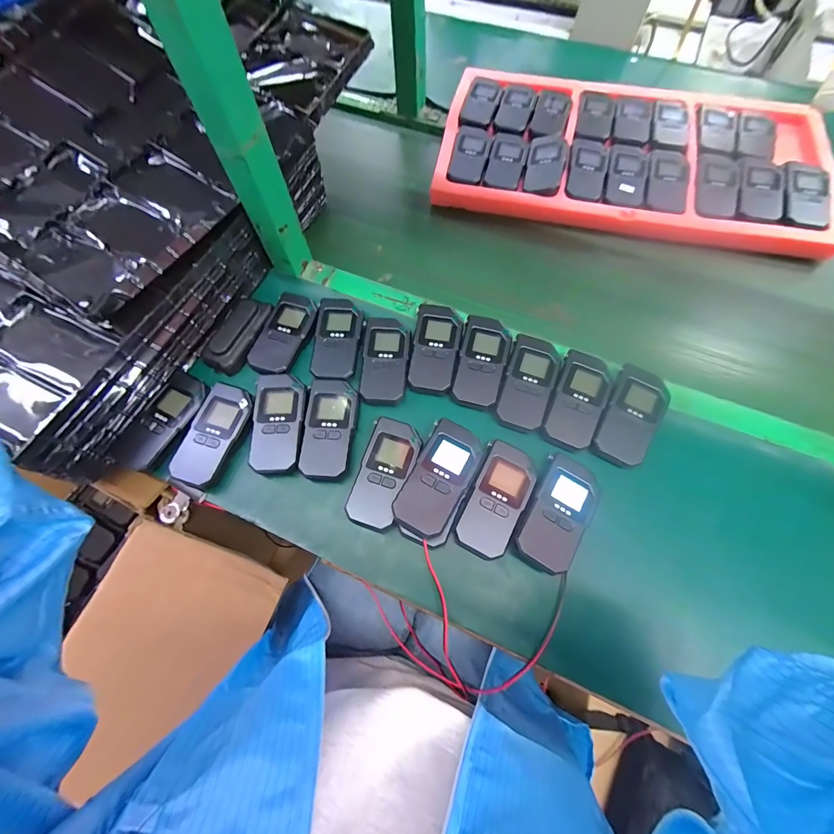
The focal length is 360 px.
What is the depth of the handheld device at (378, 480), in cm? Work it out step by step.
Edge pixels: (403, 423), (364, 527)
Physical span ≈ 12.1 cm
Apparent span = √((403 - 364)² + (527 - 423)²) = 111 px
Distance from the camera = focal length × physical span / apparent span = 360 × 12.1 / 111 = 39.2 cm
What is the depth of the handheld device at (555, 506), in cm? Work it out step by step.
Edge pixels: (579, 463), (536, 566)
Physical span ≈ 11.1 cm
Apparent span = √((579 - 536)² + (566 - 463)²) = 112 px
Distance from the camera = focal length × physical span / apparent span = 360 × 11.1 / 112 = 35.7 cm
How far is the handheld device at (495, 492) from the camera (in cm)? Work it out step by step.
Edge pixels: (519, 450), (474, 552)
Physical span ≈ 11.8 cm
Apparent span = √((519 - 474)² + (552 - 450)²) = 111 px
Distance from the camera = focal length × physical span / apparent span = 360 × 11.8 / 111 = 38.3 cm
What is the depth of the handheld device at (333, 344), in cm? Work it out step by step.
Edge pixels: (343, 299), (330, 379)
Physical span ≈ 10.5 cm
Apparent span = √((343 - 330)² + (379 - 299)²) = 81 px
Distance from the camera = focal length × physical span / apparent span = 360 × 10.5 / 81 = 46.7 cm
